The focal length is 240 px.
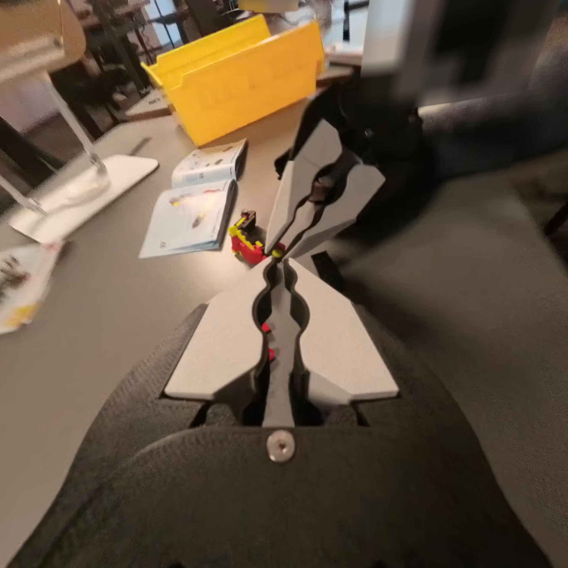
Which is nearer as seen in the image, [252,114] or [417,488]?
[417,488]

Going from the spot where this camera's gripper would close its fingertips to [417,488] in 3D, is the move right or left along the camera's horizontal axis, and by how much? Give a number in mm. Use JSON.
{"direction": "right", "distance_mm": 25}

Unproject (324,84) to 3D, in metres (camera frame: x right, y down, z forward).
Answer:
(0.089, -0.436, 0.520)

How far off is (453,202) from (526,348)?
153 millimetres

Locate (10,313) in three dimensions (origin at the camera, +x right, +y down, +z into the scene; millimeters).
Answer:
(-305, 33, 266)

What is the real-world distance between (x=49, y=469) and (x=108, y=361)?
0.247ft

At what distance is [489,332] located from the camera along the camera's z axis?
0.162m

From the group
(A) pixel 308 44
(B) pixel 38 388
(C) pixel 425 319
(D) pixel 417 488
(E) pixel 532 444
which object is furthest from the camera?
(A) pixel 308 44

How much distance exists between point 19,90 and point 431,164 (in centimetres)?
561.0

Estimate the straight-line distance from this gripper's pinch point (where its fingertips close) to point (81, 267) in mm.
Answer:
291

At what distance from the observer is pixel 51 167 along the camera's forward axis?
227.2 cm

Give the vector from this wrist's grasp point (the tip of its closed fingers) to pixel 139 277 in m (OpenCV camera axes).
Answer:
(-0.161, 0.007, 0.113)

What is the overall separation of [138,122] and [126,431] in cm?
80.6

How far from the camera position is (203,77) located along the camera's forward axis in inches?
14.73

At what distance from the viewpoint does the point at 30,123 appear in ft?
11.672

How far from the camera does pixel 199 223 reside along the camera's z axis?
0.291m

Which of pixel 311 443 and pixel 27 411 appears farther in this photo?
pixel 27 411

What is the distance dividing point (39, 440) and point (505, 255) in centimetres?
39.2

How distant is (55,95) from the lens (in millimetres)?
364

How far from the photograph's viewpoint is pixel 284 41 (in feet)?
1.280

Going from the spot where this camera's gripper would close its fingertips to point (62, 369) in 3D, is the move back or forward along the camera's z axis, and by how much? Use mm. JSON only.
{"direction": "forward", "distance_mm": 61}

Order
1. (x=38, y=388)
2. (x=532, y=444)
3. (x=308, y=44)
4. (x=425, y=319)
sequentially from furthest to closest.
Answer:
(x=308, y=44) → (x=38, y=388) → (x=425, y=319) → (x=532, y=444)

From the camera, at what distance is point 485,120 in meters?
0.221

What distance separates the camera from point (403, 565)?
0.120 feet

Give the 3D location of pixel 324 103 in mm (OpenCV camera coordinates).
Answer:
(29, -129, 170)

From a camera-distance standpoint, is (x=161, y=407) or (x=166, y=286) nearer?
(x=161, y=407)

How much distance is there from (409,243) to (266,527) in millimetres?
230
